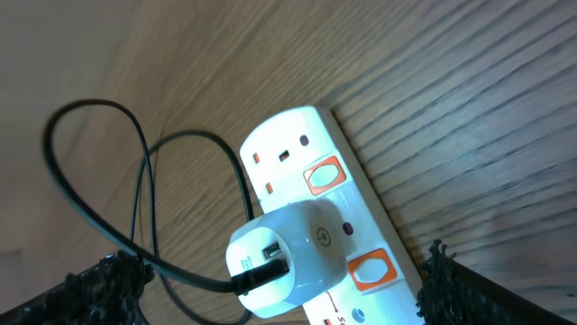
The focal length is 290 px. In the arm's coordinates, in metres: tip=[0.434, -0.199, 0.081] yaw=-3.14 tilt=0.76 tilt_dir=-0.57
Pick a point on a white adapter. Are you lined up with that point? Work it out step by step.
White adapter: pixel (291, 234)
Where the gripper would land if it went straight down: (374, 223)
Error right in the image: about -0.025 m
Error up in the image: about -0.001 m
Image right, in the arm's axes = (cos(yaw), sin(yaw)) = (cos(-3.14), sin(-3.14)) = (-1.000, -0.002)
Image up, in the arm's axes = (-sin(yaw), cos(yaw)) = (0.002, -1.000)
Move = error right * image right + error up * image up = -0.025 * (-1.000, -0.002) + (-0.001) * (0.002, -1.000) = (0.025, 0.001) m
New position = tip + move = (0.434, -0.199) + (0.025, 0.001) = (0.459, -0.198) m
Distance to move = sqrt(0.025^2 + 0.001^2) = 0.025 m
Lined up (within 0.02 m)? 0.025 >= 0.02, so no
